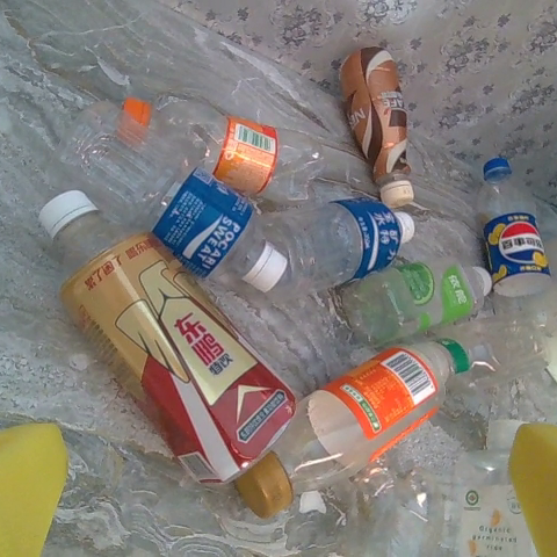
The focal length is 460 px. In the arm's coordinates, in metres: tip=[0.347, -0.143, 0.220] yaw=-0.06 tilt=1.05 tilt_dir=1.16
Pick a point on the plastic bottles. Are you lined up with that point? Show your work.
Plastic bottles: pixel (176, 360)
Spot straight below the gripper: (97, 498)
Offset right in the picture ≈ 0.015 m
Offset up in the picture ≈ 0.062 m
Picture right, in the arm's axes = (cos(yaw), sin(yaw)) = (cos(-0.06), sin(-0.06)) = (0.998, -0.060)
Picture up, in the arm's axes = (-sin(yaw), cos(yaw)) = (0.060, 0.998)
Move = offset right × picture right + offset up × picture up = 0.015 × (0.998, -0.060) + 0.062 × (0.060, 0.998) = (0.019, 0.061) m
Goal = tip + move = (0.347, -0.143) + (0.019, 0.061) = (0.366, -0.082) m
Distance to move = √(0.019² + 0.061²) = 0.064 m
Lined up (within 0.02 m)? 0.064 ≥ 0.02, so no
